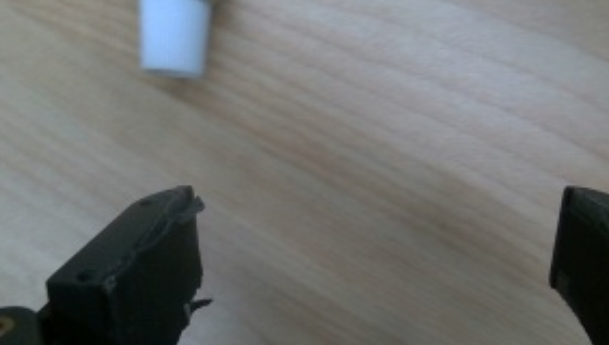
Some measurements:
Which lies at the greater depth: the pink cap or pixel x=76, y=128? No pink cap in view, so I can't say.
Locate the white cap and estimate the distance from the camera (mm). x=173, y=31, 100 mm
